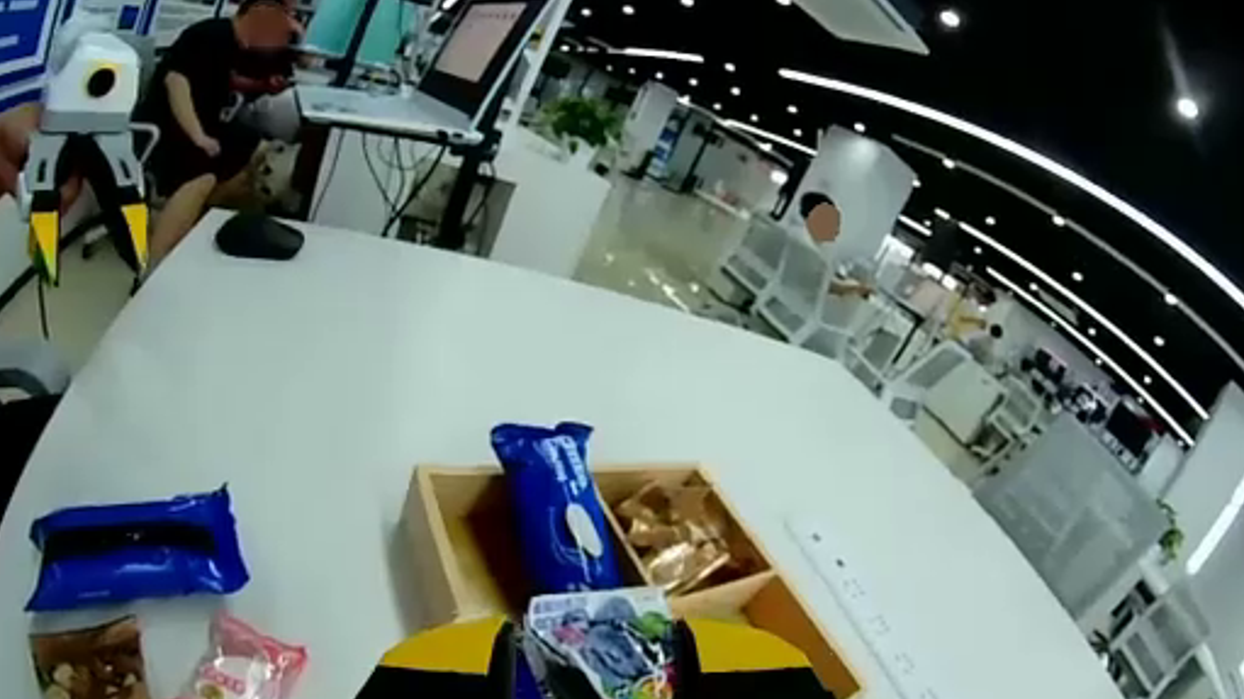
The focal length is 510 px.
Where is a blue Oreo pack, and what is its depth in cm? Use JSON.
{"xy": [558, 512], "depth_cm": 24.3}
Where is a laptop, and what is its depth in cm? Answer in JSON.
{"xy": [444, 110], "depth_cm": 69.0}
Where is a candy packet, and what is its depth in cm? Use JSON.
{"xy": [169, 549], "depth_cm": 14.7}
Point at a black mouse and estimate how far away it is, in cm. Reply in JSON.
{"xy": [249, 235], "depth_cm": 41.7}
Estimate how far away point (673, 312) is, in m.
0.809
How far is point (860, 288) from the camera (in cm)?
313.0
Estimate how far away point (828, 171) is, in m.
4.493
